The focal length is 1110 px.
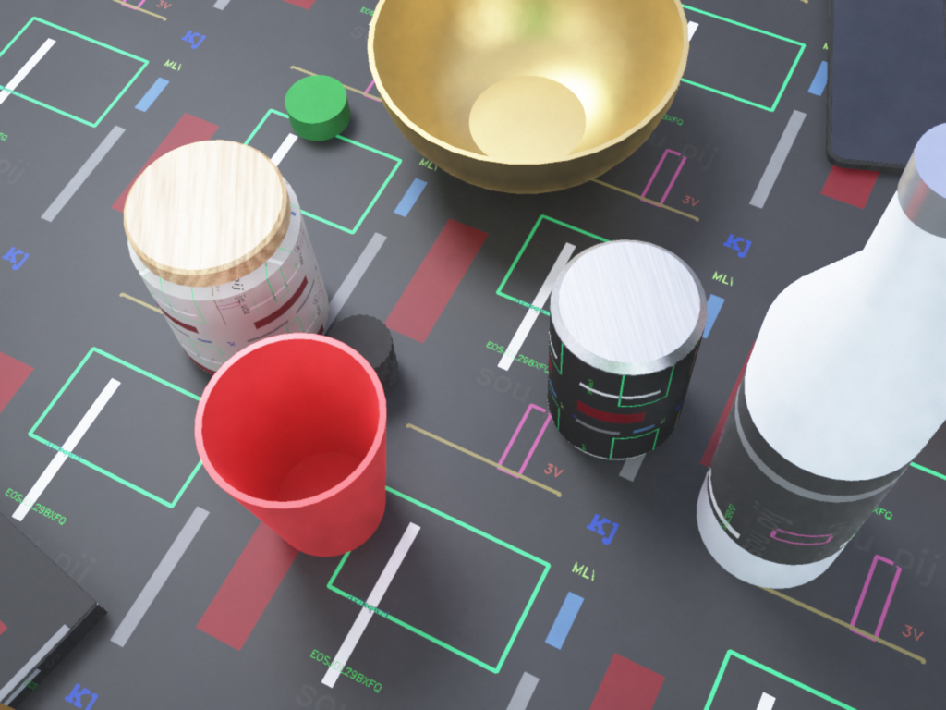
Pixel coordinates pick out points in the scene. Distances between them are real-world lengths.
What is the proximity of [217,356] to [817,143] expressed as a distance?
0.39 metres

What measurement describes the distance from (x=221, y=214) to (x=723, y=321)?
0.29 metres

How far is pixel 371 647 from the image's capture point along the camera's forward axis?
1.843 feet

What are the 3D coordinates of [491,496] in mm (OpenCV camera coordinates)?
(10, 76, 597)

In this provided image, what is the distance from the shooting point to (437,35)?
71.1 centimetres

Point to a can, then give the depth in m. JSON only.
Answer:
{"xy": [623, 347], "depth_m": 0.511}

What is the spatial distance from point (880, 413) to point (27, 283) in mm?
506

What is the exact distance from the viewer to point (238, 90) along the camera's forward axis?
739mm

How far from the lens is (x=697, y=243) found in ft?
2.18

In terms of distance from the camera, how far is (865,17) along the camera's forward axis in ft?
2.40

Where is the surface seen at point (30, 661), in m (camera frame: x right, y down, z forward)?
(-0.219, 0.152, 0.550)

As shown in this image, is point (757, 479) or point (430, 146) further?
point (430, 146)

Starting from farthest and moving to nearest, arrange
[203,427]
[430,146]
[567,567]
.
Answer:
[430,146] > [567,567] > [203,427]

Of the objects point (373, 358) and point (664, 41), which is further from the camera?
point (664, 41)

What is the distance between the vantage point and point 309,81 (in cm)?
71.6

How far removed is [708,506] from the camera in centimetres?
55.2

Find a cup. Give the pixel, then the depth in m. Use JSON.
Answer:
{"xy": [299, 440], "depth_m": 0.592}

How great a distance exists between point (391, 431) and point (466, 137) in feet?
0.67

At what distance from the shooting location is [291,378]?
548mm
